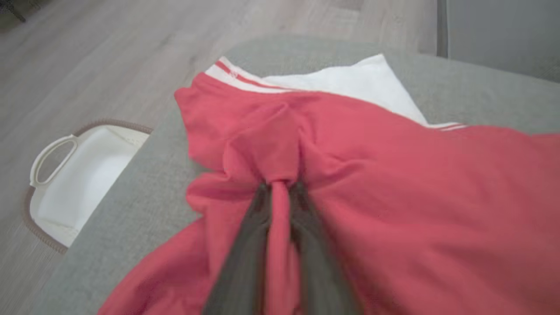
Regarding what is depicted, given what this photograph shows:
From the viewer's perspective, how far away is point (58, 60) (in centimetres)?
78.0

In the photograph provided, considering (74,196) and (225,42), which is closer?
(74,196)

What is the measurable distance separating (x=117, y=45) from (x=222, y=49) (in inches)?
16.91

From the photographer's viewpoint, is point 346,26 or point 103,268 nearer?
point 103,268

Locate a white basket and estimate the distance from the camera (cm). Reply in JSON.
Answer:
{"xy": [82, 175], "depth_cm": 43.1}

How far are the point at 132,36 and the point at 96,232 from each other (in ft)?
3.200

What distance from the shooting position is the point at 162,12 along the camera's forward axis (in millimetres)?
853

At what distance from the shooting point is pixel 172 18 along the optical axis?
83.0cm

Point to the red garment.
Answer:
[393,175]

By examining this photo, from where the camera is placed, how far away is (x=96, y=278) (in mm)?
118

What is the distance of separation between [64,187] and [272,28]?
29.86 inches

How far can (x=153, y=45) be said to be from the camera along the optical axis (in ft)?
2.517

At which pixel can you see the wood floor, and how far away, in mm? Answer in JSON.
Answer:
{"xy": [87, 57], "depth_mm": 771}

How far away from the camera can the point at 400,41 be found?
0.692 m

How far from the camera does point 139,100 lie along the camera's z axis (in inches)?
26.18

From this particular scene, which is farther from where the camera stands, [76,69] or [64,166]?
[76,69]

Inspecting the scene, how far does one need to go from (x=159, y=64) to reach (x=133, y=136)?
0.405 meters

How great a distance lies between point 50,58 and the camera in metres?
0.790

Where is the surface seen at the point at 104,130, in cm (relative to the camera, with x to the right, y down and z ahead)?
(-37.6, -7.9, 44.5)

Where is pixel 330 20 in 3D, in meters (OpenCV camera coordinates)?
(0.181, -0.526, 0.755)
